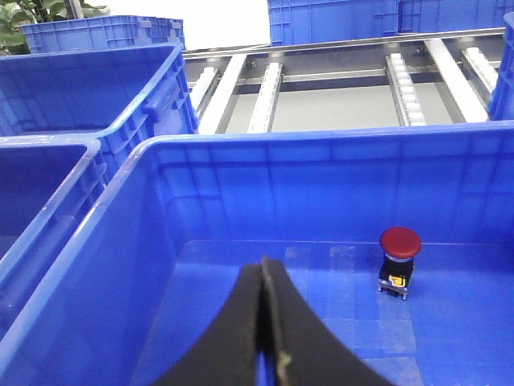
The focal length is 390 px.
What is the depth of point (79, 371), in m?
0.32
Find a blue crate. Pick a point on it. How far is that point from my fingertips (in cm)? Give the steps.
Where the fingertips would meet: pixel (264, 292), depth: about 11.7 cm
Blue crate: pixel (104, 32), depth: about 148.6 cm
Forward = object depth - fingertip depth = 148.6 - 11.7 = 136.9 cm
Right of the fingertips: about -56.1 cm
Down from the fingertips: about -59.5 cm
Straight-line distance = sqrt(forward^2 + right^2 + down^2) = sqrt(136.9^2 + (-56.1)^2 + (-59.5)^2) = 159.5 cm
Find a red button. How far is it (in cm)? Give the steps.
Pixel: (400, 241)
Edges: (381, 242), (421, 242)
Apparent size = 421 - 381 = 40 px
Actual size: about 3.8 cm
Distance = focal length * actual size / apparent size = 390 * 3.8 / 40 = 37.0 cm
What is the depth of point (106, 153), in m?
0.48
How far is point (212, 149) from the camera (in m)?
0.44
